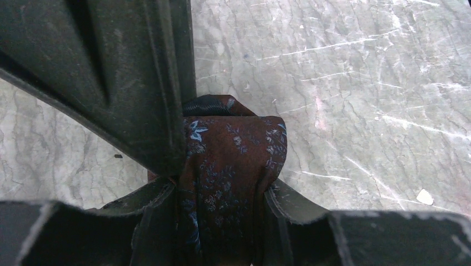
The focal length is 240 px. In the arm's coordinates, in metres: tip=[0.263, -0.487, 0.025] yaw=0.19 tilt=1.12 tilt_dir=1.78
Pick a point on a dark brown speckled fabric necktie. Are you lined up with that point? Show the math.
Dark brown speckled fabric necktie: pixel (236, 139)
Spot straight below the gripper: (225, 162)
Offset right in the picture: about 0.008 m
Offset up in the picture: about 0.006 m
Picture right, in the arm's axes = (cos(yaw), sin(yaw)) = (cos(0.19), sin(0.19)) = (0.982, 0.189)
Picture up, in the arm's axes = (-sin(yaw), cos(yaw)) = (-0.189, 0.982)
Move = offset right * picture right + offset up * picture up = 0.008 * (0.982, 0.189) + 0.006 * (-0.189, 0.982) = (0.007, 0.007) m
New position = tip + move = (0.263, -0.487) + (0.007, 0.007) = (0.270, -0.480) m
Length of the move = sqrt(0.007^2 + 0.007^2) = 0.010 m
Lined up (within 0.02 m)? 0.010 < 0.02, so yes
